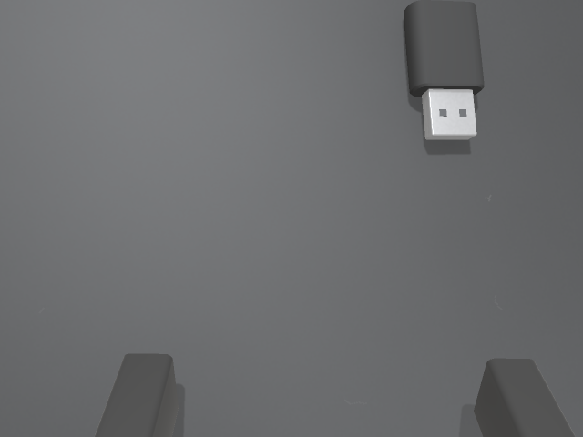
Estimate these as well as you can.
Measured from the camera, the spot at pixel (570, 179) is 146 millimeters away.
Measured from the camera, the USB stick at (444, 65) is 135 millimeters away.
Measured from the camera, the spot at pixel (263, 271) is 130 millimeters away.
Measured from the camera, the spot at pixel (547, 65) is 150 millimeters away.
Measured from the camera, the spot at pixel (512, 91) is 147 millimeters away.
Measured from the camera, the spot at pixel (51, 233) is 123 millimeters away.
